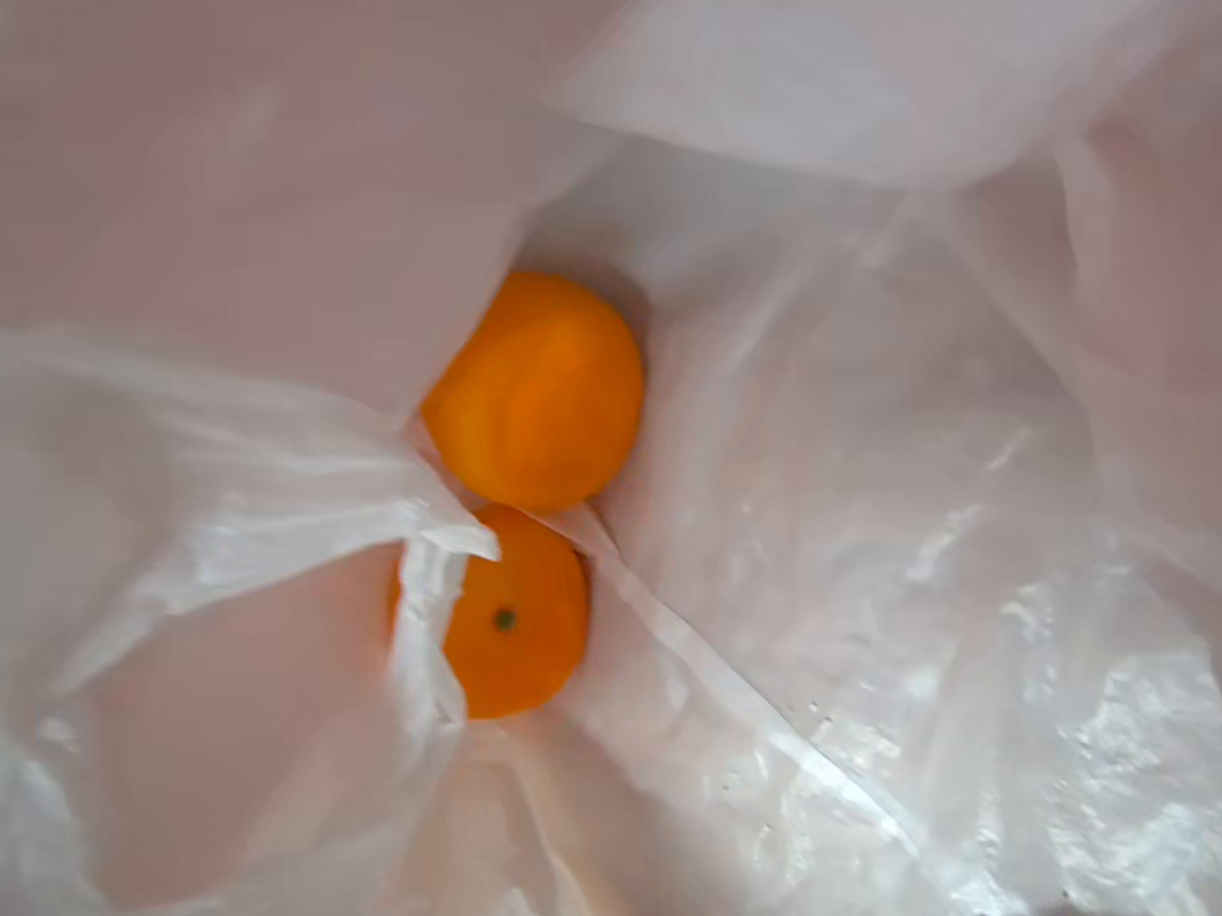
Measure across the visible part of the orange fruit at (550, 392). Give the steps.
Physical span ≈ 7.3 cm
Edges: (481, 495), (609, 305)
Apparent span = √((609 − 481)² + (495 − 305)²) = 229 px
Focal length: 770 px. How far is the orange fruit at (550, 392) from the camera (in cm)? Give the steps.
Distance from the camera = focal length × physical span / apparent span = 770 × 7.3 / 229 = 24.5 cm
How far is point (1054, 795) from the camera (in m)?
0.17
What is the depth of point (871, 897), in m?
0.20
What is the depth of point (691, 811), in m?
0.25
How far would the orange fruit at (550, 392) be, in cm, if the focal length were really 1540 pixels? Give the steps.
Distance from the camera = focal length × physical span / apparent span = 1540 × 7.3 / 229 = 49.1 cm
